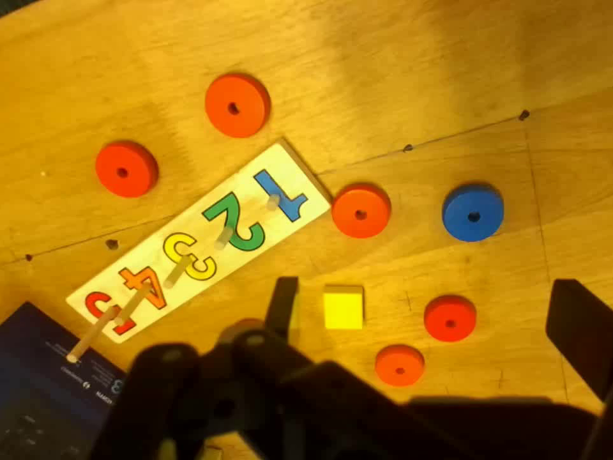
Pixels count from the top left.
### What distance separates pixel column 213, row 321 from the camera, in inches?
Approximately 14.8 in

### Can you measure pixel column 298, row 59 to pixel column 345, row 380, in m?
Approximately 0.217 m

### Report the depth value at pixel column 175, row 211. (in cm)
Approximately 33.1 cm

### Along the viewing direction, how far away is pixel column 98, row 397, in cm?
Approximately 38.8 cm

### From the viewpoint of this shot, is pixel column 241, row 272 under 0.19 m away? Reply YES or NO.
NO

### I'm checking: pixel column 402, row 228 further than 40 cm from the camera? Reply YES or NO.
NO

